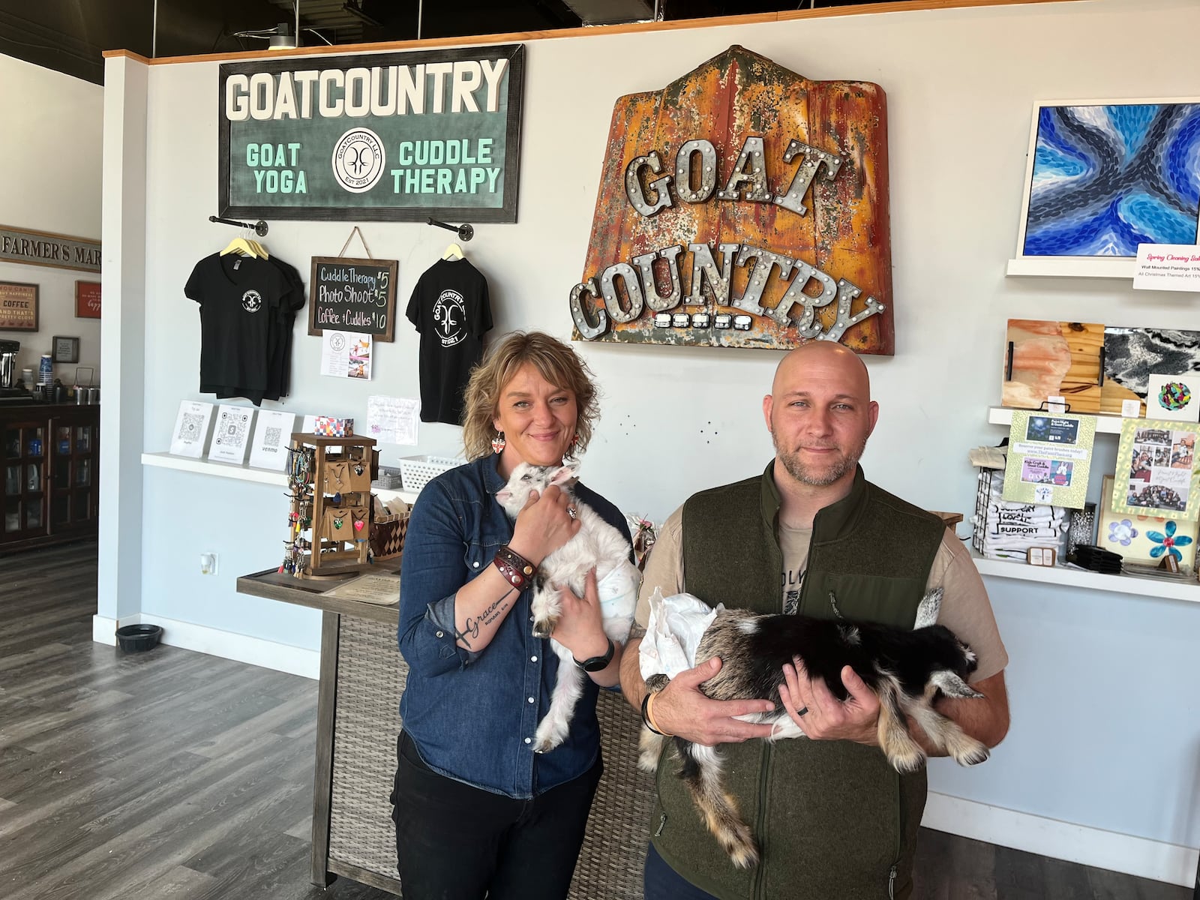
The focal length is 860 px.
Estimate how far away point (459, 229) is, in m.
3.984
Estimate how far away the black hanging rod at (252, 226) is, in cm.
440.6
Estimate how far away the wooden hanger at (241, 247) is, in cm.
432.4
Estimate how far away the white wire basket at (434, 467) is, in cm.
368.0
